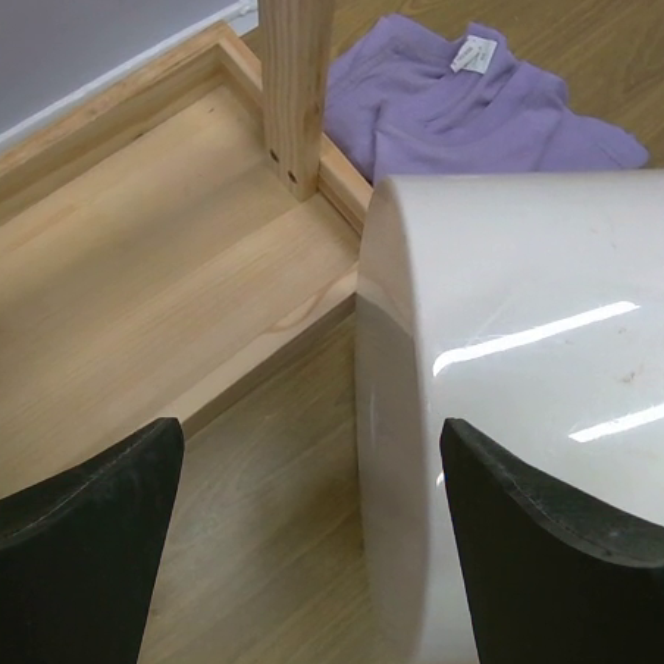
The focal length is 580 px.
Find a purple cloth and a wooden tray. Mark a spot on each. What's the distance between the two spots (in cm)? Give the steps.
Purple cloth: pixel (404, 116), depth ≈ 45.2 cm
Wooden tray: pixel (119, 275), depth ≈ 43.8 cm
Offset in the image plane ≈ 25.3 cm
Depth offset = 45.2 − 43.8 = 1.4 cm
Total distance = √(offset in the image plane² + depth offset²) = √(25.3² + 1.4²) = 25.3 cm
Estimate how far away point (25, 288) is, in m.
0.43
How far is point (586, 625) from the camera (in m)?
0.07
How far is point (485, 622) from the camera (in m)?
0.11
